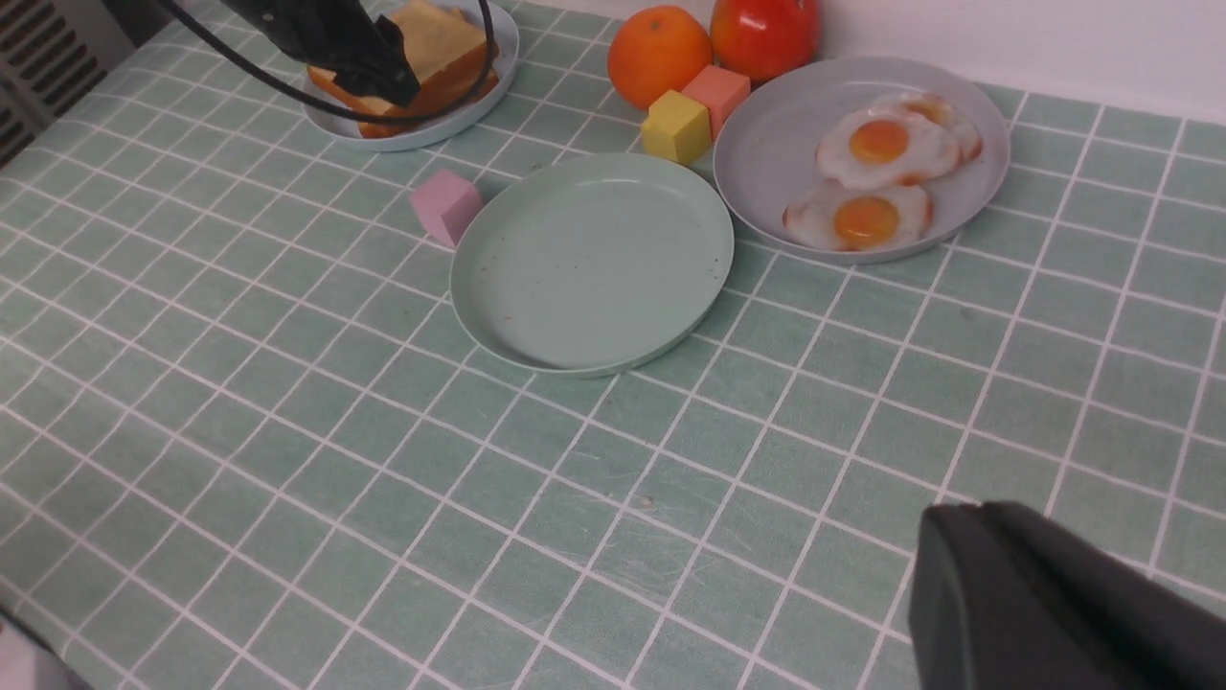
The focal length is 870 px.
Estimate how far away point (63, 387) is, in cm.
62.9
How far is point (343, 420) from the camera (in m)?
0.56
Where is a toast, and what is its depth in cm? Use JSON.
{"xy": [444, 41], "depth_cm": 74.1}
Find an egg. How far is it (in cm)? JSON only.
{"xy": [840, 218], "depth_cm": 56.4}
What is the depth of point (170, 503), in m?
0.55
